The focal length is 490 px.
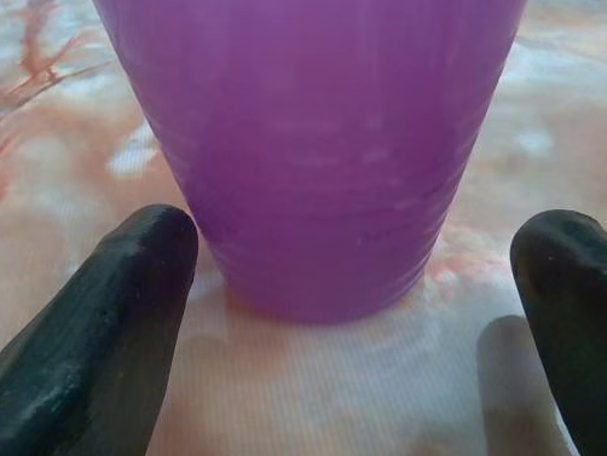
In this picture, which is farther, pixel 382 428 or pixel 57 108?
pixel 57 108

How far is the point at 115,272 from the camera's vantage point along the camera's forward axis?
0.073 metres

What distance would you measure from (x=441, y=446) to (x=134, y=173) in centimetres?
11.7

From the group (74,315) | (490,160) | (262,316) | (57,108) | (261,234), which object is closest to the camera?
(74,315)

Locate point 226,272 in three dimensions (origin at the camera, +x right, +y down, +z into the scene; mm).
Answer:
(-17, 10, 112)

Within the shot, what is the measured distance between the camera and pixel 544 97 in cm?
17.3

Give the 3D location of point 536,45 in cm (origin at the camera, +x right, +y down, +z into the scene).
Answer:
(10.1, -7.9, 20.4)

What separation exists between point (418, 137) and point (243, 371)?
0.215 feet

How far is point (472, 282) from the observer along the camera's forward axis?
116 millimetres

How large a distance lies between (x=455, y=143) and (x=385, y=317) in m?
0.053

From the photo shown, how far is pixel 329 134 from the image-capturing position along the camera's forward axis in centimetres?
6.6

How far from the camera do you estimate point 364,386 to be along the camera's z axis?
0.100m

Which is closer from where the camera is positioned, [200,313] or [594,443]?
[594,443]

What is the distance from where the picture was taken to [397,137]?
0.063m

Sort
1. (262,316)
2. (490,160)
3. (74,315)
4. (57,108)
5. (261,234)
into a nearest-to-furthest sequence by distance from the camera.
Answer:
(74,315), (261,234), (262,316), (490,160), (57,108)

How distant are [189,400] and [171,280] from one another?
1.20 inches

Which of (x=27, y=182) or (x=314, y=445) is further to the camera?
(x=27, y=182)

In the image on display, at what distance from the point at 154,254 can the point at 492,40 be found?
0.063m

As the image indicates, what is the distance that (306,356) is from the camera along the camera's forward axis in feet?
0.348

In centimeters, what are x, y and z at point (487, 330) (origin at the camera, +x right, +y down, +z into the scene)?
(4.1, 2.3, 10.7)

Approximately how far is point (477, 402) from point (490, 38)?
0.223ft

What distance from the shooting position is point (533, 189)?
138mm

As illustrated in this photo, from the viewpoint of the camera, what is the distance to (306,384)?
4.00 inches
